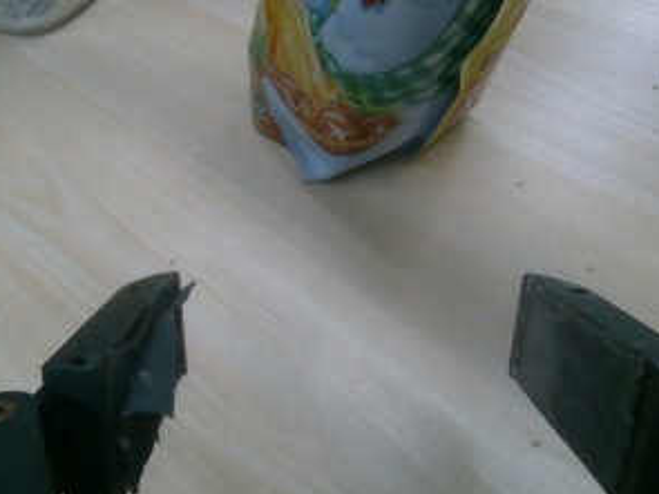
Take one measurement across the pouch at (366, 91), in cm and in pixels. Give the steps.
Physical span ≈ 8.0 cm
Endpoints: (251, 91), (479, 91)
Span in the image = 479 - 251 = 228 px
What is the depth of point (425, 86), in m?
0.14
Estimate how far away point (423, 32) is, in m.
0.12
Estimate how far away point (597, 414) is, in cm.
7.4
